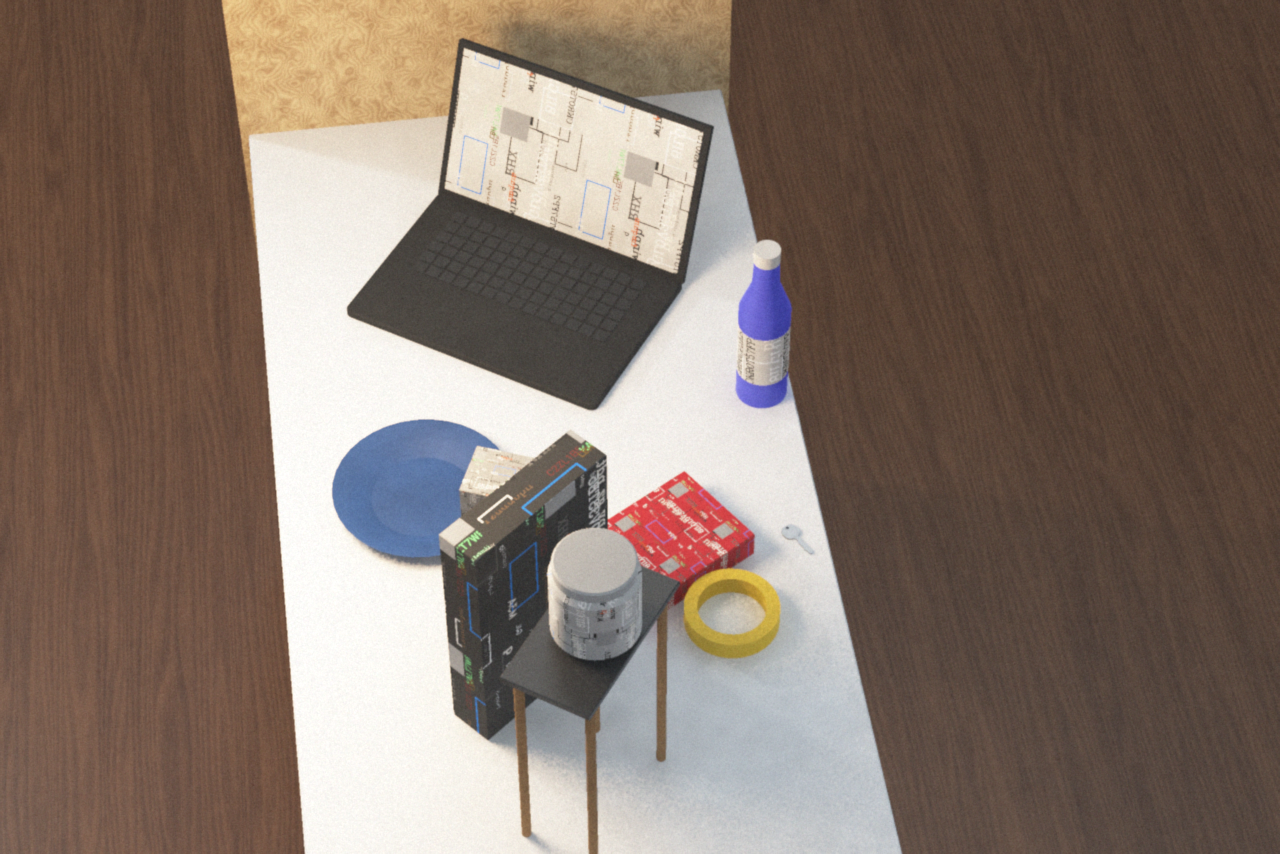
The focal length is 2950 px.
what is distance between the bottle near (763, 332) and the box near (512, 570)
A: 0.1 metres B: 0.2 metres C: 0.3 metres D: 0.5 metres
D
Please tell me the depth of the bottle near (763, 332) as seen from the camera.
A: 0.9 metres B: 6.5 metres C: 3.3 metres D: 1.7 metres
C
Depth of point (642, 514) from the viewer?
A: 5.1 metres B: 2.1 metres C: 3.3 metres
C
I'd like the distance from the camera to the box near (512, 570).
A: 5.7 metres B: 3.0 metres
B
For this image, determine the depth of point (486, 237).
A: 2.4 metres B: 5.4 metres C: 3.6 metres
C
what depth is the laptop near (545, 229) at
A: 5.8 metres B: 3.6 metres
B
